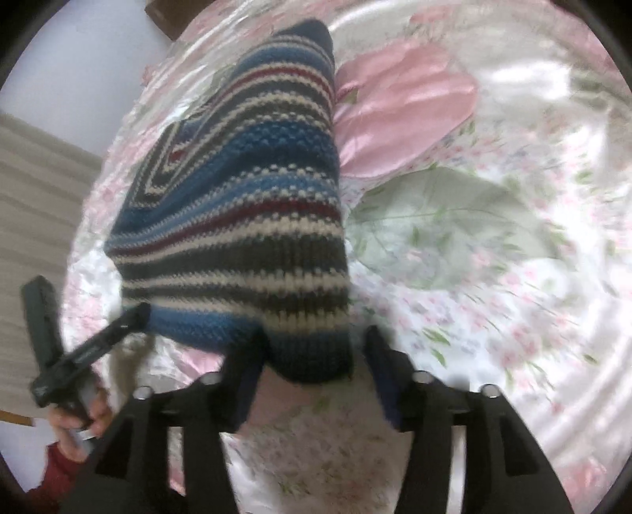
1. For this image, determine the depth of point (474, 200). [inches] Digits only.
3.9
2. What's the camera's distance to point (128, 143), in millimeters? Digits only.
531
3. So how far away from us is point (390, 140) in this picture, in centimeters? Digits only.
13.0
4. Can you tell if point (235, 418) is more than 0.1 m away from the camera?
Nope.
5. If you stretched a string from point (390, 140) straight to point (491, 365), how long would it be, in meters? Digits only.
0.137
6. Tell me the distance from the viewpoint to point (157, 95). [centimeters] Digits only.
56.7
